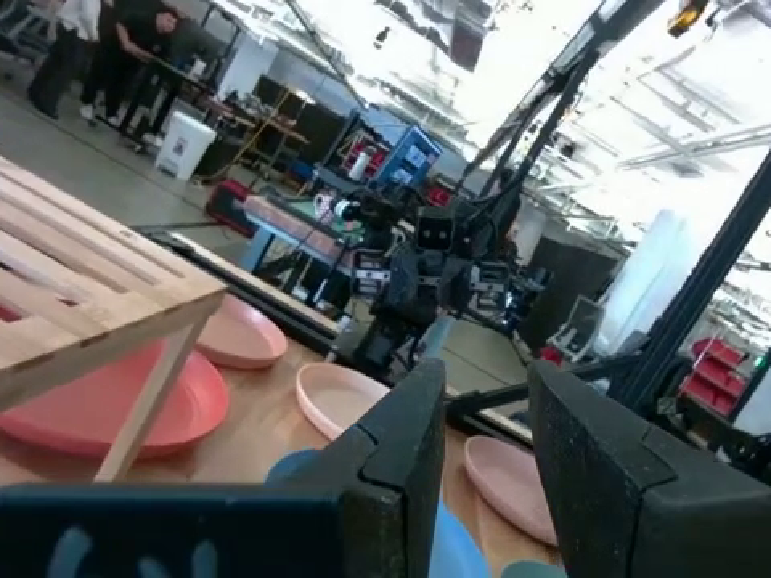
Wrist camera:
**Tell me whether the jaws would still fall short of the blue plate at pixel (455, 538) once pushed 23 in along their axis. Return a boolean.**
False

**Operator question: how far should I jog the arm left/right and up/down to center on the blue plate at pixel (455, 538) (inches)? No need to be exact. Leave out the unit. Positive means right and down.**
(0, 12)

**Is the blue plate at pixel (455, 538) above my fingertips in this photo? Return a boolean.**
False

